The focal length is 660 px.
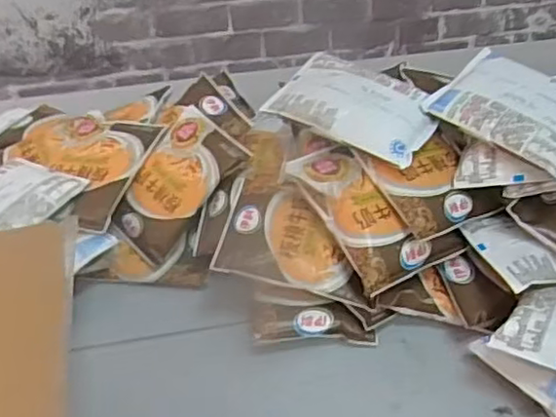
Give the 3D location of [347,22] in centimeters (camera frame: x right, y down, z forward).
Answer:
(11.7, -31.1, 111.4)

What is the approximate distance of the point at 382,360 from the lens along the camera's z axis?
50.8 cm

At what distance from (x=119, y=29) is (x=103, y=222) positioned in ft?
1.798

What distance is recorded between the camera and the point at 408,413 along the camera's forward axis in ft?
1.547

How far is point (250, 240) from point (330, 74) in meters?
0.156

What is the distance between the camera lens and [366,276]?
489 mm

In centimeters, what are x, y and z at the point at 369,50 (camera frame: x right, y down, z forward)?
(16.1, -27.6, 115.5)

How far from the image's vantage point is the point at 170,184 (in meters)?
0.609

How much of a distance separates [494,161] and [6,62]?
79.6 centimetres

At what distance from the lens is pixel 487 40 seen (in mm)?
1195

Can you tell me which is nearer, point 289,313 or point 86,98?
point 289,313

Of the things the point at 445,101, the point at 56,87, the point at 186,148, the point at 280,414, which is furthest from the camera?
the point at 56,87

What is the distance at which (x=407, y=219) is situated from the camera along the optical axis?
49.5 centimetres

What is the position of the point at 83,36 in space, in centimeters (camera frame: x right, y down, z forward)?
(-29.1, -25.9, 104.0)

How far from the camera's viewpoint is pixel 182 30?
106.6cm

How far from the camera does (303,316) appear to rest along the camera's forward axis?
52.1 centimetres

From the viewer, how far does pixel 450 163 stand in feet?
1.754

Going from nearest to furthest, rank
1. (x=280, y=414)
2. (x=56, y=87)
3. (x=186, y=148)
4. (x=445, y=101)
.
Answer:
(x=280, y=414) < (x=445, y=101) < (x=186, y=148) < (x=56, y=87)

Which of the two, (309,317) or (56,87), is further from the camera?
(56,87)

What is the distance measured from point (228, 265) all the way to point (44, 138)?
11.40 inches

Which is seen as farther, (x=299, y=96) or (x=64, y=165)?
(x=64, y=165)

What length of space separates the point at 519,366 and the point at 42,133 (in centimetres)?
52.0

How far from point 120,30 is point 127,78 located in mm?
77
